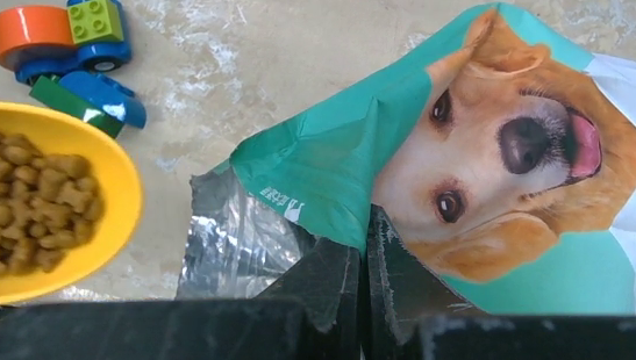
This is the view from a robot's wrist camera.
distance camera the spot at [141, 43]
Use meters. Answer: 0.440
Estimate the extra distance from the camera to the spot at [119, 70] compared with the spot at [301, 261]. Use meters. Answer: 0.338
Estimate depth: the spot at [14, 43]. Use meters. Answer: 0.395
